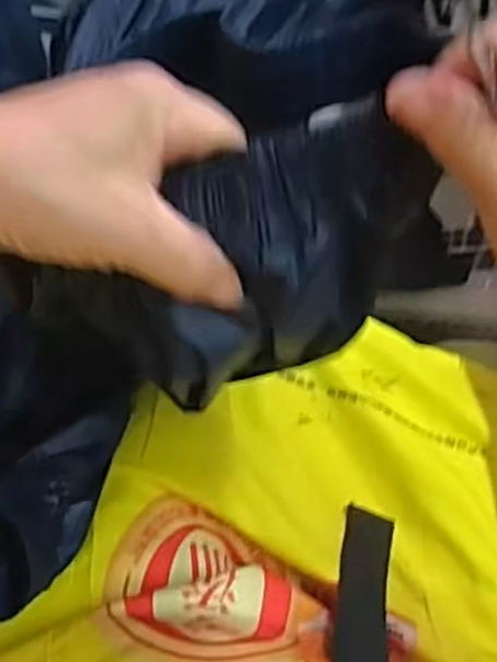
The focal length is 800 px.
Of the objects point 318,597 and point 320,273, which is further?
point 318,597

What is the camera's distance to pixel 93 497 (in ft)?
1.515

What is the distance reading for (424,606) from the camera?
1.514ft

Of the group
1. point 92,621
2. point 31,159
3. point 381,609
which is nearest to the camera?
point 31,159

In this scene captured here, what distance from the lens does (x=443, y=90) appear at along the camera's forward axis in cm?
27.1

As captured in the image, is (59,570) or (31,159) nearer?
(31,159)

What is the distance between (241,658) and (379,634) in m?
0.089

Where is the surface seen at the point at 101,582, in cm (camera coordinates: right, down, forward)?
(-8.4, 14.4, 44.2)

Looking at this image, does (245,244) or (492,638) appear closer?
(245,244)

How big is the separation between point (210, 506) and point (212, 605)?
6.8 centimetres

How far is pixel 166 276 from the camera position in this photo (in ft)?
0.909

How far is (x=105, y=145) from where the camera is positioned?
0.262 meters

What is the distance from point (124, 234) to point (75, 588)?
0.255 meters

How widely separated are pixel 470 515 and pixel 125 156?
354 mm

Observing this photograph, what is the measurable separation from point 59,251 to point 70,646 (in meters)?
0.228

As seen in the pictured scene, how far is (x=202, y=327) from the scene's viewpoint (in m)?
0.313

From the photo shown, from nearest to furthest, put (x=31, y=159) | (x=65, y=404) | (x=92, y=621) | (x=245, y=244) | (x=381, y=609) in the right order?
(x=31, y=159), (x=245, y=244), (x=92, y=621), (x=381, y=609), (x=65, y=404)

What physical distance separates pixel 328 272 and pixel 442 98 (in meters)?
0.072

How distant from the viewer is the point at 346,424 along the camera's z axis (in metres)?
0.531

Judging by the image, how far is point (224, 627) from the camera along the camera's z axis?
0.401m

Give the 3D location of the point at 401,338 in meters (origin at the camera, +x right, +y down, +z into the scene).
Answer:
(0.107, 0.006, 0.567)

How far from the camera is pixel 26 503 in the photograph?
16.82 inches

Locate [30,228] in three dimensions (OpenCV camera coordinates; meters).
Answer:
(-0.069, -0.032, 0.258)
